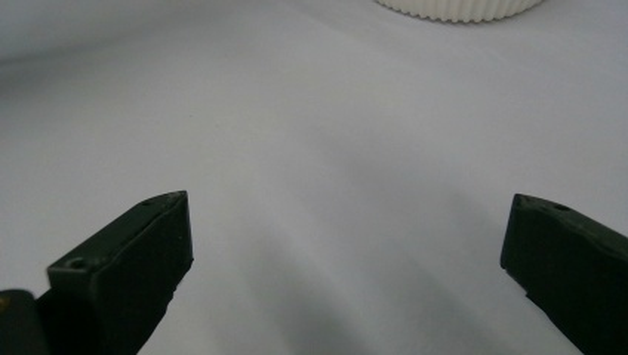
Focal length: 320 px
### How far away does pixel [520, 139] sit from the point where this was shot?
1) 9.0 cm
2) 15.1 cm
2

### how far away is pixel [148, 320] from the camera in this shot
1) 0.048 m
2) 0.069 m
2

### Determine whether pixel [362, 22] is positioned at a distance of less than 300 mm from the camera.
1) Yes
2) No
1

